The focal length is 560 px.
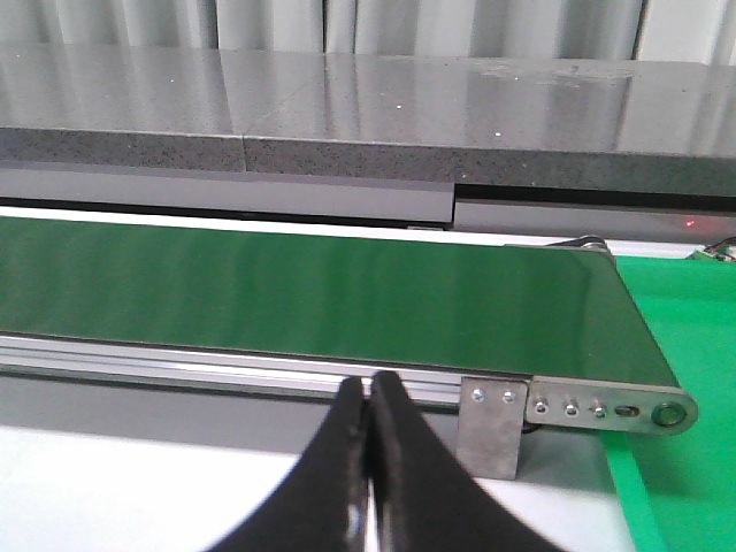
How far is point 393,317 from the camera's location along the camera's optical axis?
1.098 feet

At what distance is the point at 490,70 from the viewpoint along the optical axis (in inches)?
38.60

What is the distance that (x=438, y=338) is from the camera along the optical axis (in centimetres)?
31.5

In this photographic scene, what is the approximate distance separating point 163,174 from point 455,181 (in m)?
0.321

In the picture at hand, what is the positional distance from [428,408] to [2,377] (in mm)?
298

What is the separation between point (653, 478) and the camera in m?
0.307

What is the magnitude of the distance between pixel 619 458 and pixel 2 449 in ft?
1.138

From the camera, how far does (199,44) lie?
118.5cm

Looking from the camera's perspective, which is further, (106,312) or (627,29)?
(627,29)

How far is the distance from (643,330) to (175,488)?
0.906 feet

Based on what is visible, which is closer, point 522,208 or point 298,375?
point 298,375

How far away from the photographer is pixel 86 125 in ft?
2.047

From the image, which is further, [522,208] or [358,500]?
[522,208]

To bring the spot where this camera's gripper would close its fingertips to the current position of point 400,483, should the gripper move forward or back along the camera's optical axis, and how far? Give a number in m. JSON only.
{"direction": "back", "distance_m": 0.041}

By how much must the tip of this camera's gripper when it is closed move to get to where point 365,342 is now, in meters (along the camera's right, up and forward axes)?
(-0.005, -0.012, 0.196)

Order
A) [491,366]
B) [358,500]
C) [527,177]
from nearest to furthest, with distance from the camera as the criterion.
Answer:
[358,500]
[491,366]
[527,177]

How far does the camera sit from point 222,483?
314 mm

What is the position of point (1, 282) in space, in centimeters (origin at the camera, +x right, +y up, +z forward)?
(-24.3, -1.2, 37.2)

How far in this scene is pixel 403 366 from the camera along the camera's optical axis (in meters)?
0.295

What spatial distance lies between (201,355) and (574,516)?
0.214 meters

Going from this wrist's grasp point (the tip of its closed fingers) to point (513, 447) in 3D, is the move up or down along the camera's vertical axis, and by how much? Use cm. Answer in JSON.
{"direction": "down", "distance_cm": 6.6}

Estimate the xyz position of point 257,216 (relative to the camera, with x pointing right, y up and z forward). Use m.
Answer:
(-0.132, 0.054, 0.642)

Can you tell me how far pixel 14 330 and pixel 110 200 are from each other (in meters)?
0.358

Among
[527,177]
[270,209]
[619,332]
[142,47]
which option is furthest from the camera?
[142,47]

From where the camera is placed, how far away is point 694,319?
453mm

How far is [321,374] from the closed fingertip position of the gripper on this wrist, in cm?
19.1

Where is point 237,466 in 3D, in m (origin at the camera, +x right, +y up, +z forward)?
(-0.078, -0.116, 0.325)
